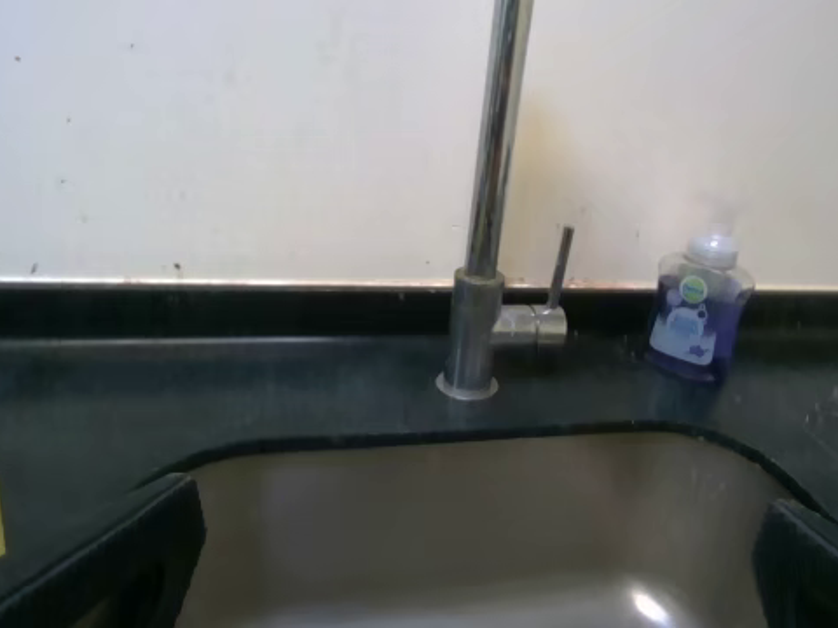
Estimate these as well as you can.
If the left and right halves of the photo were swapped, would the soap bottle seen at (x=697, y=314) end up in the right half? no
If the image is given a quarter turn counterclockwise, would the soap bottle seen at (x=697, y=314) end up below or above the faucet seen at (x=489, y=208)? above
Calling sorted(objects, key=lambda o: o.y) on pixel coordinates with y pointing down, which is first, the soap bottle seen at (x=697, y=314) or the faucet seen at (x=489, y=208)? the faucet
